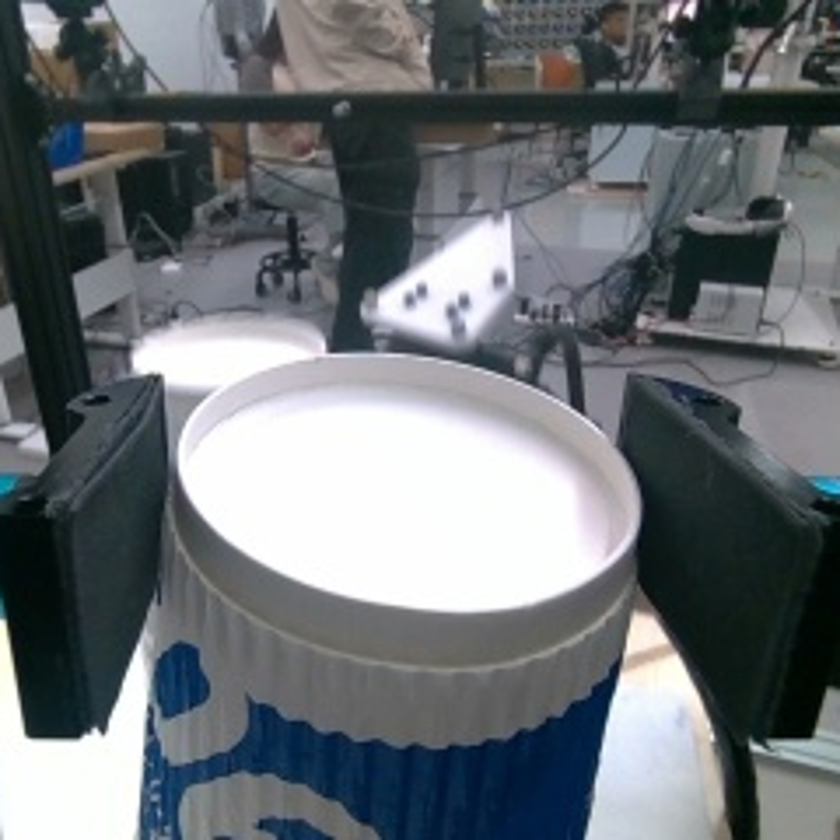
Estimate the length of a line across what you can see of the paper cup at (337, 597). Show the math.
True span ≈ 5.3 cm
Edge pixels: (164, 591), (629, 609)
Span in pixels = √((629 - 164)² + (609 - 591)²) = 465 px
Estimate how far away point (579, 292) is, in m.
2.930
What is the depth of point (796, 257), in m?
2.740
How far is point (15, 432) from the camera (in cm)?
225.6
